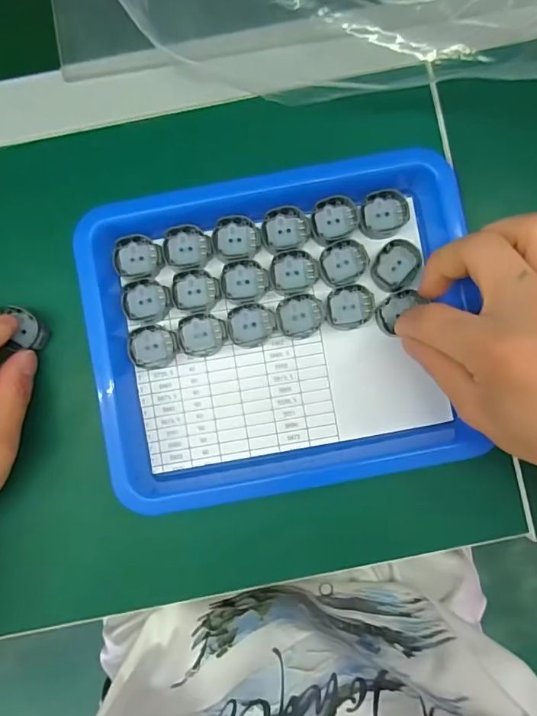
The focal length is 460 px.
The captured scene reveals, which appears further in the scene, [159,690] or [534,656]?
[534,656]

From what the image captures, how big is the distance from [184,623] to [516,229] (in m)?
0.310

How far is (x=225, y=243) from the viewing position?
27.2 centimetres

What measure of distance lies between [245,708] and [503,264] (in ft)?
0.852

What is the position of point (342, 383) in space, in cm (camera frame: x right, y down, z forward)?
(4.4, 1.5, 27.6)

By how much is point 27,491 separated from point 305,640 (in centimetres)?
18.2

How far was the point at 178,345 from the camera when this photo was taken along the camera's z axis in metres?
0.270

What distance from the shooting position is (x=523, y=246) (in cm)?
20.9

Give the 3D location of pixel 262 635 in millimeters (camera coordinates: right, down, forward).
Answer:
(-3, 165, 274)

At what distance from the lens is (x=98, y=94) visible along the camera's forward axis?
284 mm

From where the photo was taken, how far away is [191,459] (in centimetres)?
27.4

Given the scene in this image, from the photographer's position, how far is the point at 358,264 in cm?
27.2

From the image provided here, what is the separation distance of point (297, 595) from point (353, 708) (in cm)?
9.3

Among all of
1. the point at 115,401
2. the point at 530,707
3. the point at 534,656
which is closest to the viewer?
the point at 115,401

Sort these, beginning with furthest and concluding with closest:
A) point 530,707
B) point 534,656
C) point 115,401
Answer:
point 534,656
point 530,707
point 115,401

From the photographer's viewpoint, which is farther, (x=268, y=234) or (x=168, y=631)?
(x=168, y=631)

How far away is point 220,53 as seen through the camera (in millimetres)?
274

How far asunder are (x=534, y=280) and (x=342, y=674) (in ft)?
0.709

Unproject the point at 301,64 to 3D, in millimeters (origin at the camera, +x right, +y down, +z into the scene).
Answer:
(20, -176, 277)

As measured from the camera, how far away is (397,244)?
10.76 inches

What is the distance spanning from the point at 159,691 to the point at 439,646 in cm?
17.9

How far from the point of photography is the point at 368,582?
347 mm

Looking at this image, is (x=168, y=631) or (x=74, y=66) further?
(x=168, y=631)
